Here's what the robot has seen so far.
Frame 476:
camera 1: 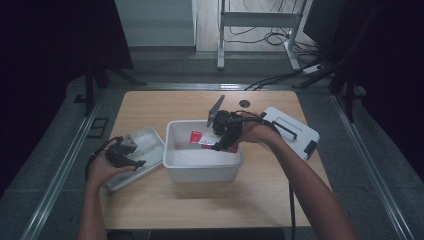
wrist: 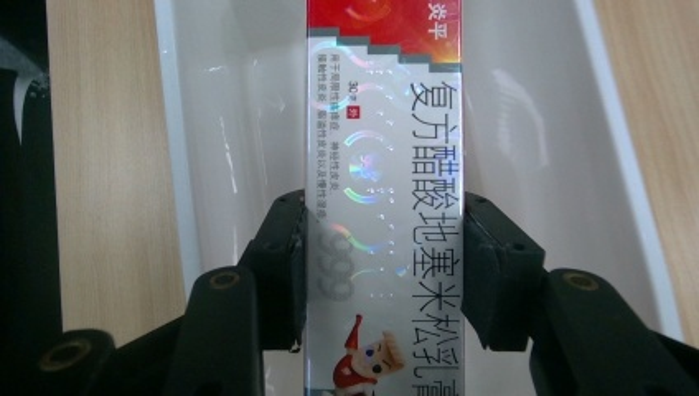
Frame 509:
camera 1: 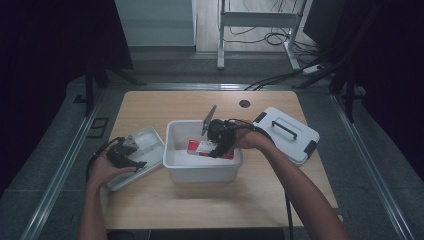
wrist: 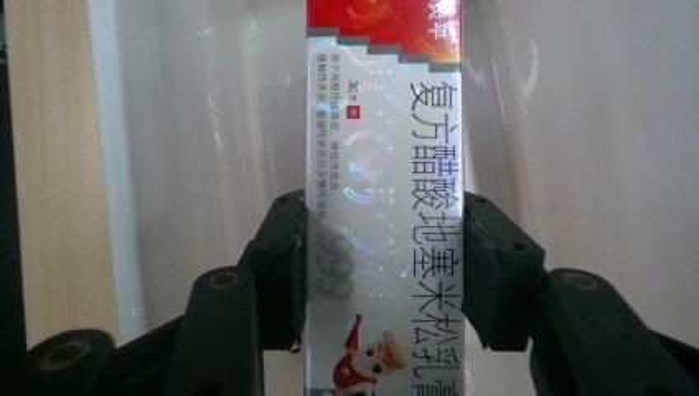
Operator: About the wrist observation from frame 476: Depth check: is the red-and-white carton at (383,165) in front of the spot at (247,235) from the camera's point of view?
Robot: yes
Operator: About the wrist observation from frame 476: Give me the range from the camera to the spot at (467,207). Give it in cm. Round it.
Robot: 9 cm
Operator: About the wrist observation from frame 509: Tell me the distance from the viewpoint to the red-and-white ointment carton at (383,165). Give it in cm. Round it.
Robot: 9 cm
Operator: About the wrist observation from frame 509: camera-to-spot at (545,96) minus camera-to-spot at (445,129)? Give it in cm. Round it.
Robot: 13 cm
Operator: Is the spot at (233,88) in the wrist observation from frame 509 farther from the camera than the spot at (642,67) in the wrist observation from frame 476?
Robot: no
